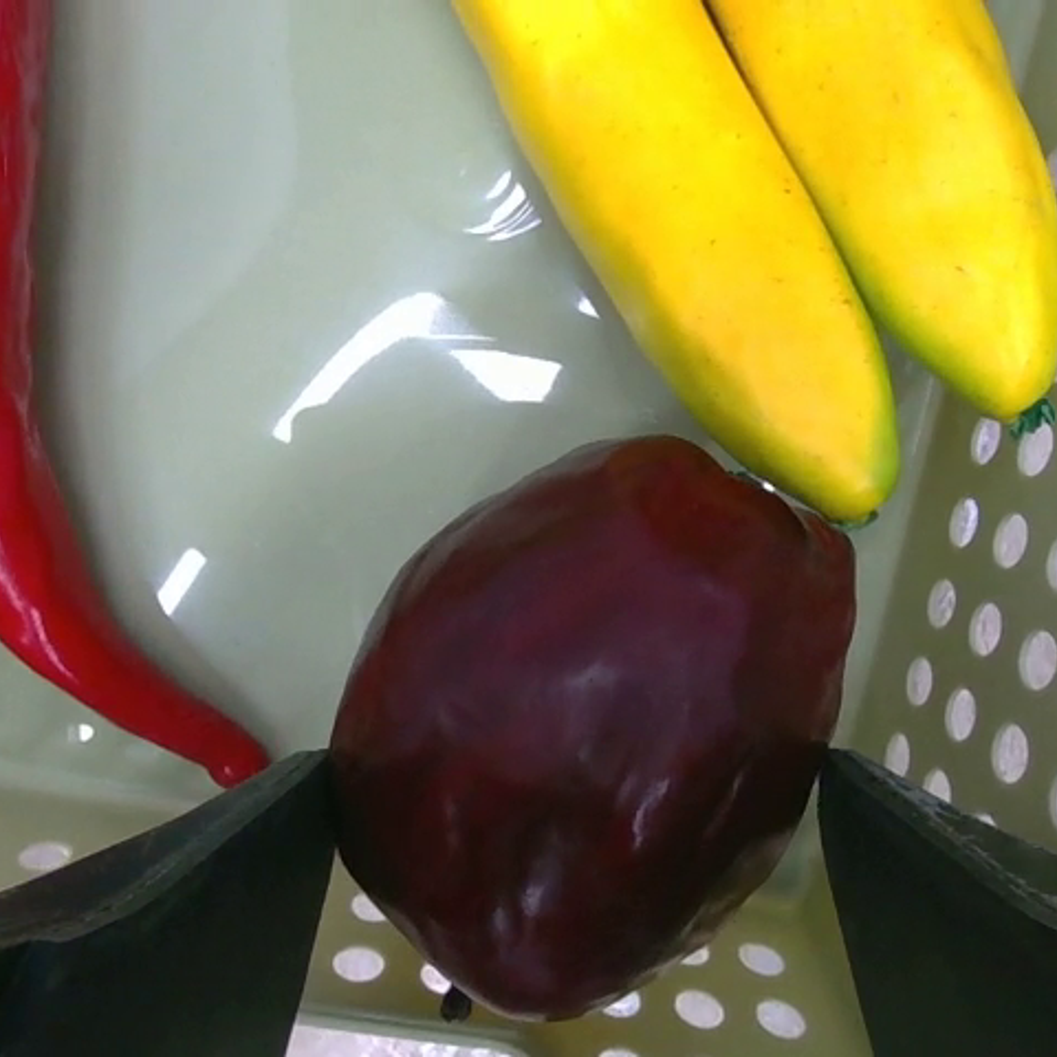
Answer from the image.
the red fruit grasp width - 63 mm
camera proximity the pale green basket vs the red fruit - the red fruit
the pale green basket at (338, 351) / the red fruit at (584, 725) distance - 97 mm
